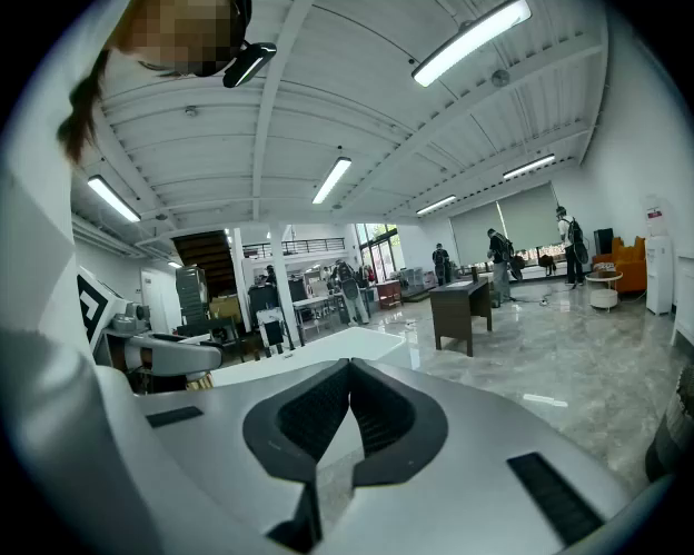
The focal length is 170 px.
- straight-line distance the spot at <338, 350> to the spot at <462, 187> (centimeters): 498
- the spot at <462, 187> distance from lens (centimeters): 366
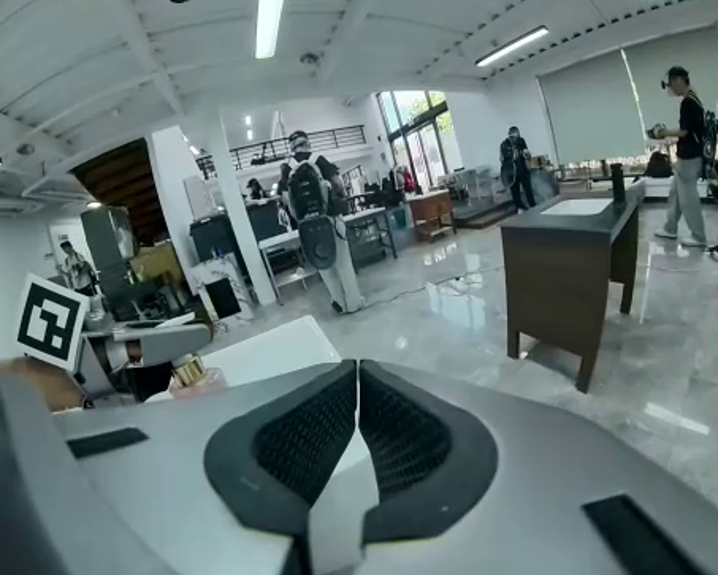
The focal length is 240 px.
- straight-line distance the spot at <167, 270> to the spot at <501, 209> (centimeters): 557
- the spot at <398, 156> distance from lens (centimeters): 495
